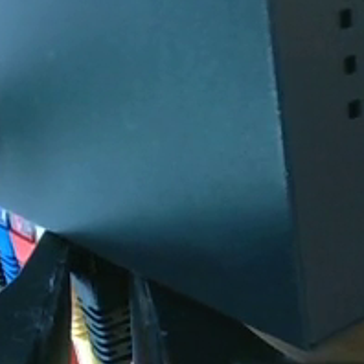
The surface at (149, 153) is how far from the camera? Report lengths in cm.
9.5 cm
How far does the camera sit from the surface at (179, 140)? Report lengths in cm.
8.8 cm
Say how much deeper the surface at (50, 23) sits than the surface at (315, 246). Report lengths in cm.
2.6 cm
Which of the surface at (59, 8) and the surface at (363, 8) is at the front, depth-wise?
The surface at (363, 8)
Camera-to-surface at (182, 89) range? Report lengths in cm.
8.4 cm
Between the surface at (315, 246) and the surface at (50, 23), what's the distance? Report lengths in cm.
5.3 cm
